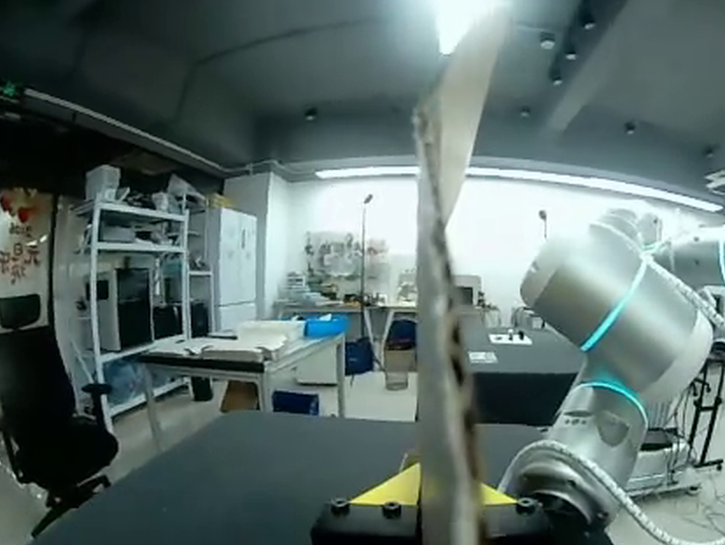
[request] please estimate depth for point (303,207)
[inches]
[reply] Approx. 206.1 in.
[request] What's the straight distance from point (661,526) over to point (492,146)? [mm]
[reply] Approx. 4297 mm.
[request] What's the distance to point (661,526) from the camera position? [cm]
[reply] Approx. 90.3 cm.
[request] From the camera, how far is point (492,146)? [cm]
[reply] Approx. 423.8 cm.
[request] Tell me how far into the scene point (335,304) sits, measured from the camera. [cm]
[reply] Approx. 470.0 cm.
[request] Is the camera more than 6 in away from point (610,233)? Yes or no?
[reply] Yes.
